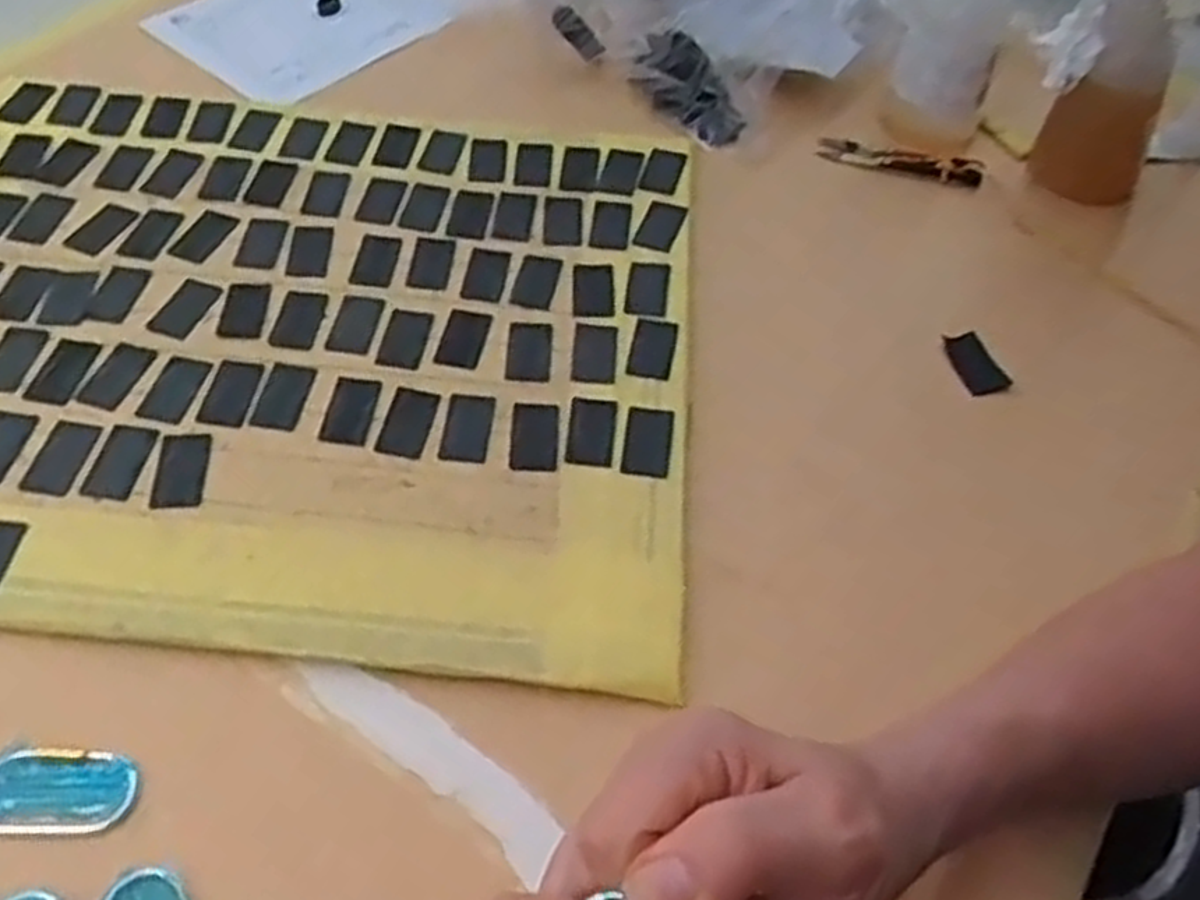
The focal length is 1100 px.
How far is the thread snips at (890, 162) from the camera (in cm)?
71.2
